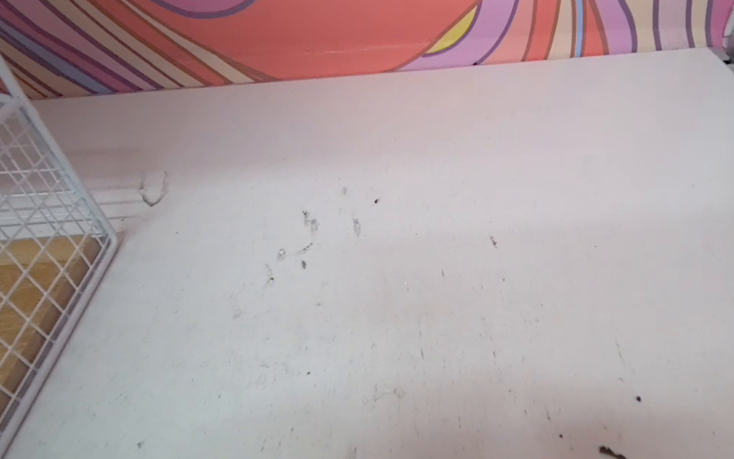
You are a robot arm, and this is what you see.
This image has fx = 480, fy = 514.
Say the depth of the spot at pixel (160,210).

approximately 11.8 inches

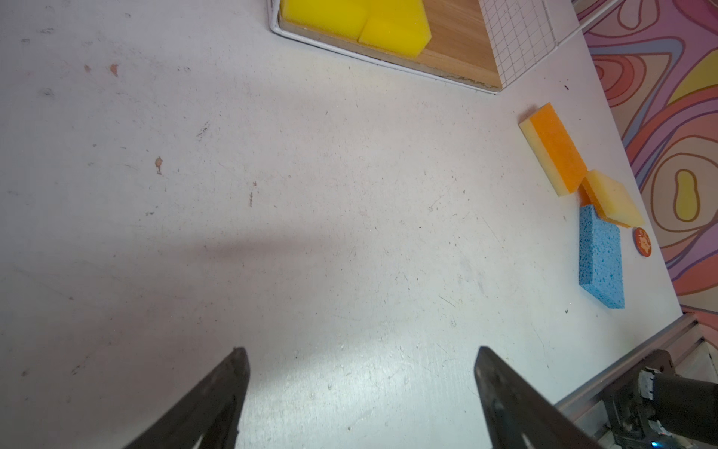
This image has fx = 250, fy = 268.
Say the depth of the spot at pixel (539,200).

approximately 13.3 inches

